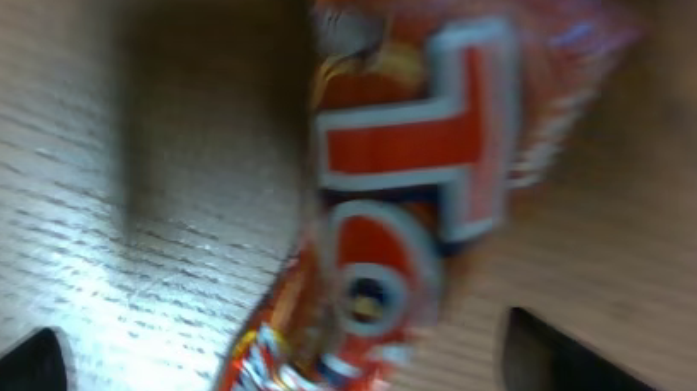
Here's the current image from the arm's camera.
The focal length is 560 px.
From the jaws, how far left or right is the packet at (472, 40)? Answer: Should be 2.9 centimeters right.
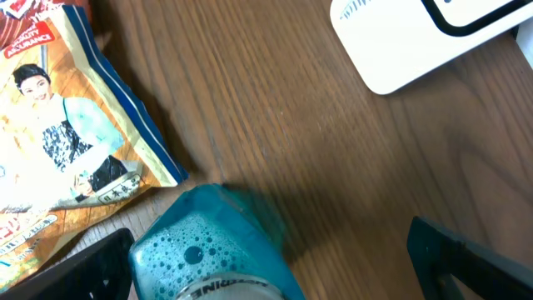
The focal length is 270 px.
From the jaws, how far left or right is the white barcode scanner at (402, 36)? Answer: Should be 8.4 centimeters right.
